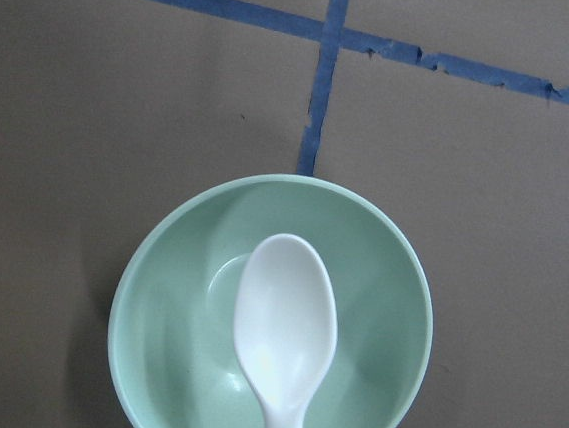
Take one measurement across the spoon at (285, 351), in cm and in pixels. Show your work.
Real size ≈ 3.5 cm
Endpoints: (235, 351), (335, 351)
Size in pixels = 335 − 235 = 100 px
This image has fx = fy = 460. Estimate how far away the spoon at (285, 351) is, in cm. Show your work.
Distance = focal length × real size ÷ size in pixels = 460 × 3.5 ÷ 100 = 16.1 cm
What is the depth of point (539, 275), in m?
0.27
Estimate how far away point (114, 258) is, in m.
0.23
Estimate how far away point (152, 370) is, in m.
0.21
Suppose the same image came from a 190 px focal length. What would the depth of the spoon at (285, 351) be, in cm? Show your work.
Distance = focal length × real size ÷ size in pixels = 190 × 3.5 ÷ 100 = 6.7 cm
